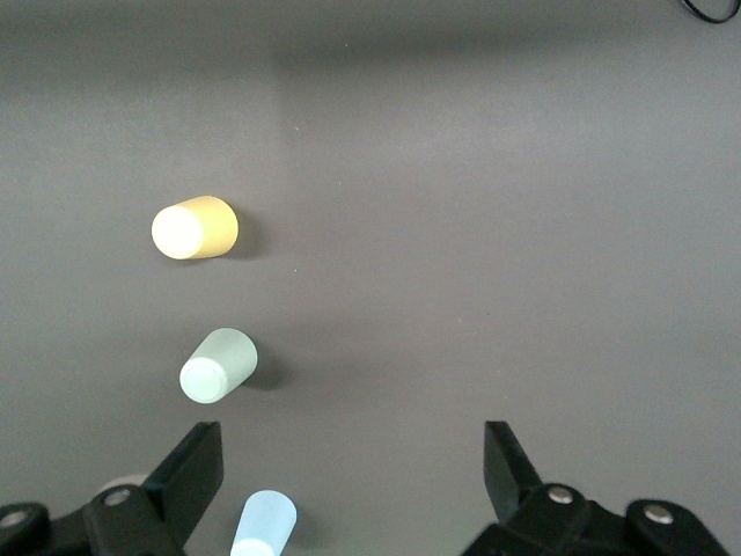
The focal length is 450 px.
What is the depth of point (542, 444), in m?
0.602
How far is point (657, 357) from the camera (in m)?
0.572
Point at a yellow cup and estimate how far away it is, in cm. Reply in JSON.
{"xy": [197, 228], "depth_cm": 47.5}
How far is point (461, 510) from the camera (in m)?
0.626
